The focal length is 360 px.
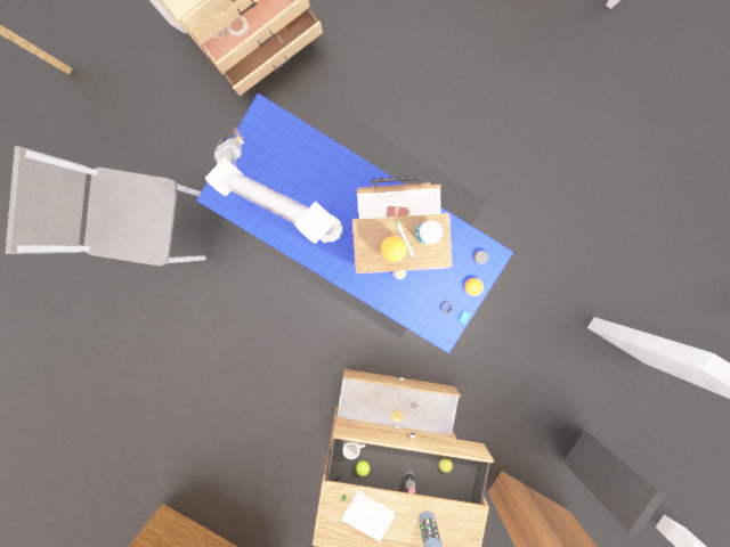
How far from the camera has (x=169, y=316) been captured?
89.91 inches

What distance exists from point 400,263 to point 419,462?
111.0 cm

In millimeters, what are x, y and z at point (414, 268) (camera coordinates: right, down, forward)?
(161, -17, 1156)

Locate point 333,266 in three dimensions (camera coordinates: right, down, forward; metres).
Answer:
(-0.133, -0.032, 1.519)

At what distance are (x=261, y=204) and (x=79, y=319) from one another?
1980 mm

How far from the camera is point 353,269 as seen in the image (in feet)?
4.987

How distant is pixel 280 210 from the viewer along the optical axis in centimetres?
107.2

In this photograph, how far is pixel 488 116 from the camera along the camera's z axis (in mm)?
2189

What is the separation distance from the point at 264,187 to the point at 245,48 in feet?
4.152

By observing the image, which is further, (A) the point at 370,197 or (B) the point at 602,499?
(B) the point at 602,499

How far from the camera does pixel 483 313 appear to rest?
2278mm

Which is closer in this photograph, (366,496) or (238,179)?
(238,179)

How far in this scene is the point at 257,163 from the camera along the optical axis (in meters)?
1.489

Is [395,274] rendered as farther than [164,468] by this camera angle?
No

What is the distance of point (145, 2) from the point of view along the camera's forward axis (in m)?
2.145

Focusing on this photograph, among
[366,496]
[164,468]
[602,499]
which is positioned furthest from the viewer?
[164,468]

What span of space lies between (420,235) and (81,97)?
95.24 inches

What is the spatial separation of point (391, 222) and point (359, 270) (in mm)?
185

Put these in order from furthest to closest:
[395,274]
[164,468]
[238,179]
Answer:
[164,468] > [395,274] > [238,179]

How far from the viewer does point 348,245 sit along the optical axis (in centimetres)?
151.3

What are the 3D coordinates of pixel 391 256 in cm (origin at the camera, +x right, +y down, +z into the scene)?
(8.2, -5.0, 108.9)

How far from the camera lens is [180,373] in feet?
7.581

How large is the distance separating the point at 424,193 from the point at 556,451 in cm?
212.4
